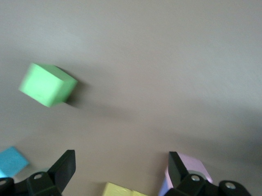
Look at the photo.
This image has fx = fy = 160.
Can you measure the green block at 47,84 to the yellow block at 123,190, in cm? No need to be exact.
Answer: They're about 29 cm apart.
Taking 50 cm as the threshold, is the yellow block at 123,190 beyond it from the camera? (yes/no)
Answer: No.
Estimate the camera's range to the spot at 256,46. Report lengths in cm. No need to be exact.
Answer: I'd say 30 cm.
Can you estimate how far the spot at 147,97 is from the spot at 215,187, in cm? No need to be exact.
Answer: Around 24 cm.
